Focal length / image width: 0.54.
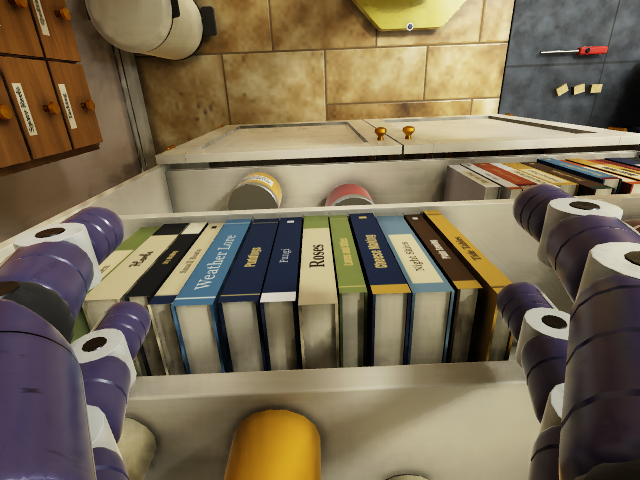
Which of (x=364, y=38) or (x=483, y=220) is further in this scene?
(x=364, y=38)

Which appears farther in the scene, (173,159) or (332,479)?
(173,159)

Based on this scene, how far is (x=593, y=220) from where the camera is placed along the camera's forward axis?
0.430 ft

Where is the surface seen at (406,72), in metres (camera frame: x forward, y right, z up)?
(1.443, 0.353, 0.683)

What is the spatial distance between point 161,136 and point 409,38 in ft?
3.609

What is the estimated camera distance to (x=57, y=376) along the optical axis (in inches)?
3.04

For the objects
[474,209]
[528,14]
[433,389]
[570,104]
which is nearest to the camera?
[433,389]

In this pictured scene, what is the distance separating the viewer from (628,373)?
0.065m

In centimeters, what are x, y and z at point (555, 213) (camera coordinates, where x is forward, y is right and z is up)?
(14.8, 9.8, 1.1)

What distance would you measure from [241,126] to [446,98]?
85.7 cm

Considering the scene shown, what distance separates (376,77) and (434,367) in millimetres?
1451

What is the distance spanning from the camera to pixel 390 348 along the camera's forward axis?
0.330 m

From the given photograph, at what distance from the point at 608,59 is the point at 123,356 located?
6.382 ft

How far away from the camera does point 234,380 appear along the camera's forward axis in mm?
209

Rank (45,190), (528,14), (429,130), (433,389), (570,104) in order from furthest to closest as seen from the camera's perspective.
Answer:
(570,104) > (528,14) > (429,130) > (45,190) > (433,389)

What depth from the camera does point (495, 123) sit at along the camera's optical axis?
3.963ft

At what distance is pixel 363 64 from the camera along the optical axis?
1429 mm

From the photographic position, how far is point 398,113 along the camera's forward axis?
1505 mm

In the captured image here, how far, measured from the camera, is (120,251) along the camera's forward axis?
0.423 metres

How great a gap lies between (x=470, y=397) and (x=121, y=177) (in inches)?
55.28

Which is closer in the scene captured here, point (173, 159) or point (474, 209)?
point (474, 209)

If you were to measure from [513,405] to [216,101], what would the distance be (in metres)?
1.533

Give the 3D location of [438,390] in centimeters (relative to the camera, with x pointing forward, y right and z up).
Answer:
(20.1, 6.7, -8.6)
